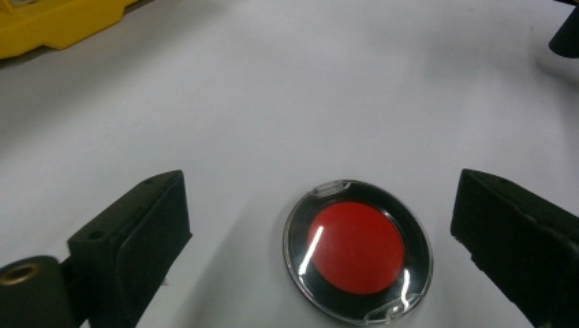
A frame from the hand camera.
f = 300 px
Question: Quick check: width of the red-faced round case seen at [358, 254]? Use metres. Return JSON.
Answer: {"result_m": 0.062}

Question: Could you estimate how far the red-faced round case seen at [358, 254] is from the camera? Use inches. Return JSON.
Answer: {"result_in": 4.9}

